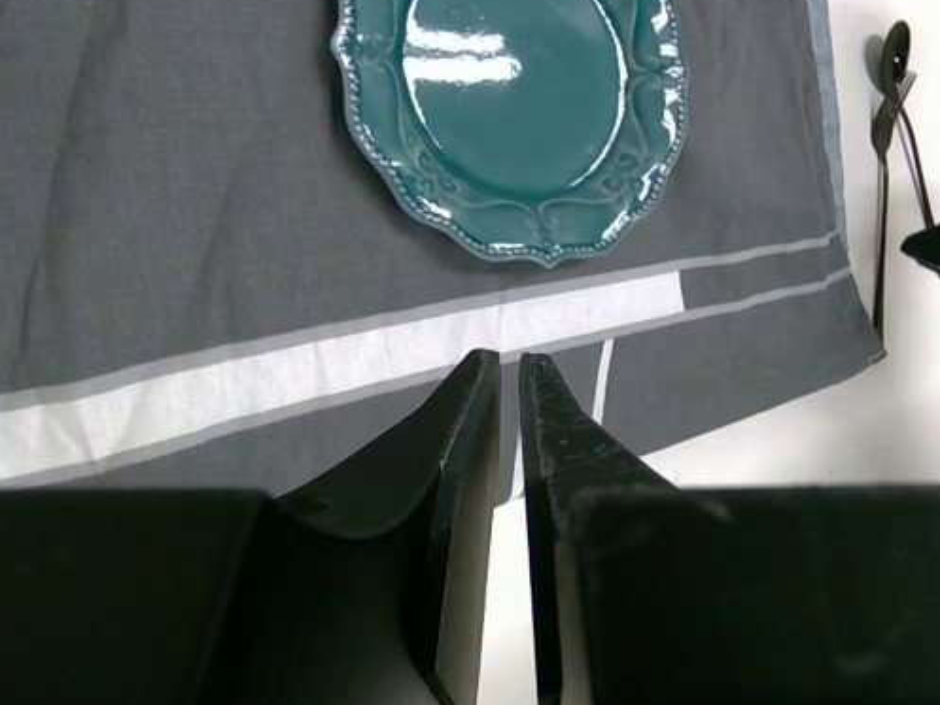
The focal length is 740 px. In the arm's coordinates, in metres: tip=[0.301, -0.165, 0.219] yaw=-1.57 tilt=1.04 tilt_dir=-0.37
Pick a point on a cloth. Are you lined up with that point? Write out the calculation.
Cloth: pixel (174, 265)
Spot straight below the gripper: (280, 339)
Offset right in the picture ≈ -0.043 m
Offset up in the picture ≈ 0.031 m
Picture right, in the arm's axes = (cos(yaw), sin(yaw)) = (cos(-1.57), sin(-1.57)) = (0.001, -1.000)
Picture up, in the arm's axes = (-sin(yaw), cos(yaw)) = (1.000, 0.001)
Move = offset right * picture right + offset up * picture up = -0.043 * (0.001, -1.000) + 0.031 * (1.000, 0.001) = (0.031, 0.043) m
Goal = tip + move = (0.301, -0.165) + (0.031, 0.043) = (0.332, -0.122) m
Length of the move = sqrt(0.031^2 + 0.043^2) = 0.053 m
Lined up (within 0.02 m)? 0.053 >= 0.02, so no
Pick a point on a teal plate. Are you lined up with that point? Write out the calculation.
Teal plate: pixel (505, 46)
Spot straight below the gripper: (280, 339)
Offset right in the picture ≈ 0.109 m
Offset up in the picture ≈ 0.149 m
Picture right, in the arm's axes = (cos(yaw), sin(yaw)) = (cos(-1.57), sin(-1.57)) = (0.001, -1.000)
Picture up, in the arm's axes = (-sin(yaw), cos(yaw)) = (1.000, 0.001)
Move = offset right * picture right + offset up * picture up = 0.109 * (0.001, -1.000) + 0.149 * (1.000, 0.001) = (0.149, -0.109) m
Goal = tip + move = (0.301, -0.165) + (0.149, -0.109) = (0.450, -0.274) m
Length of the move = sqrt(0.149^2 + (-0.109)^2) = 0.185 m
Lined up (within 0.02 m)? 0.185 >= 0.02, so no
